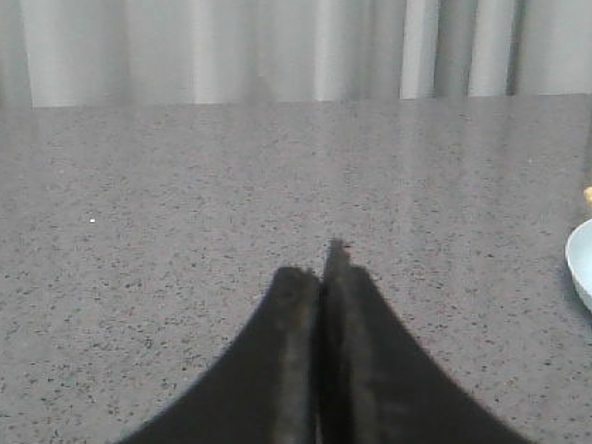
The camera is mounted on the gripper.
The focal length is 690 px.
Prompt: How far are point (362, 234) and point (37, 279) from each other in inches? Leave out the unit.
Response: 8.6

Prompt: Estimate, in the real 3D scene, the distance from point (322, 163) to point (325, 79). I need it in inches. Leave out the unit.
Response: 7.4

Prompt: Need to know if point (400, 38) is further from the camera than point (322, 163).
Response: Yep

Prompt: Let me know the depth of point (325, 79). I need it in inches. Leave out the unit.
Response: 30.5

